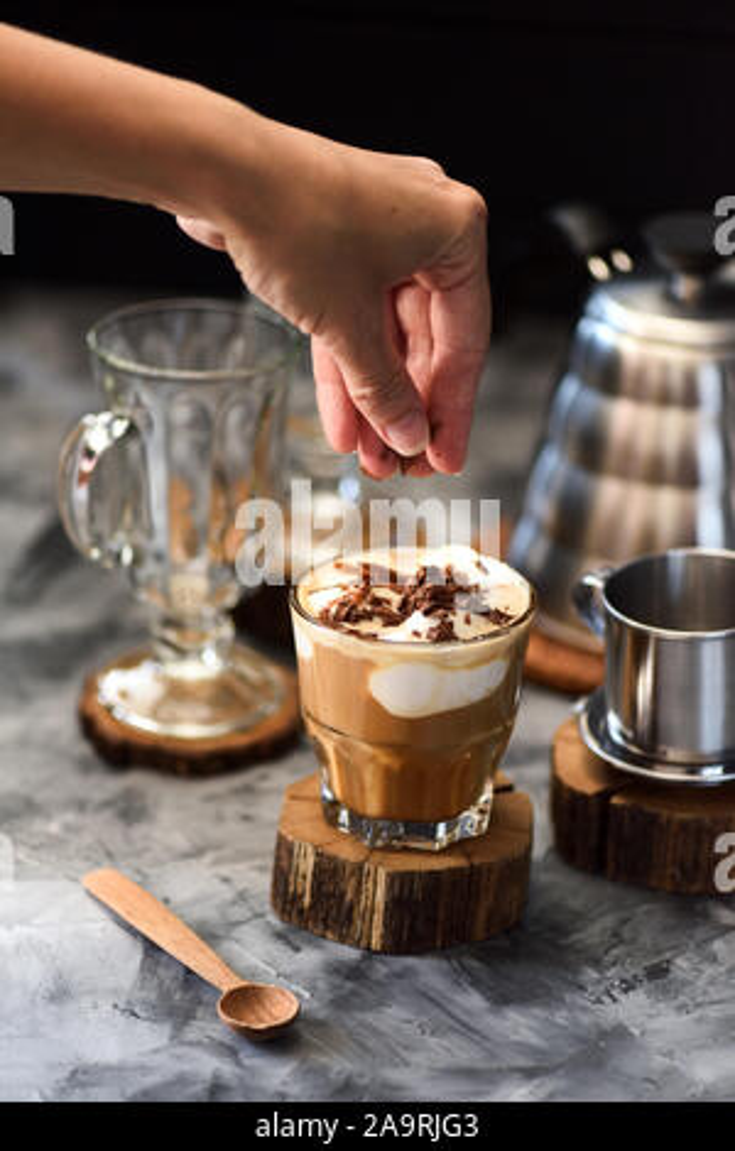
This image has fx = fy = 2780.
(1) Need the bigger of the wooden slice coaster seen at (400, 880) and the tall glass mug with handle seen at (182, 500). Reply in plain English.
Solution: the tall glass mug with handle
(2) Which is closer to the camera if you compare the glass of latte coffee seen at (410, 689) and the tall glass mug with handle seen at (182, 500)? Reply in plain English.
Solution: The glass of latte coffee sits closer.
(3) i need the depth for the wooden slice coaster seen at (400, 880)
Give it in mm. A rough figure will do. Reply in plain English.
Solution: Looks like 907 millimetres.
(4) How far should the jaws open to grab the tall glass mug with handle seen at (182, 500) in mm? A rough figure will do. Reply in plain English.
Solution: 81 millimetres
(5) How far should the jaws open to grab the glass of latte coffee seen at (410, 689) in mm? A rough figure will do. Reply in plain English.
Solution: Maybe 98 millimetres.
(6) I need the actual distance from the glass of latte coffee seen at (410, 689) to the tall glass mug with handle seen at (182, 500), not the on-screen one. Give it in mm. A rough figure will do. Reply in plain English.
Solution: Estimated: 176 millimetres.
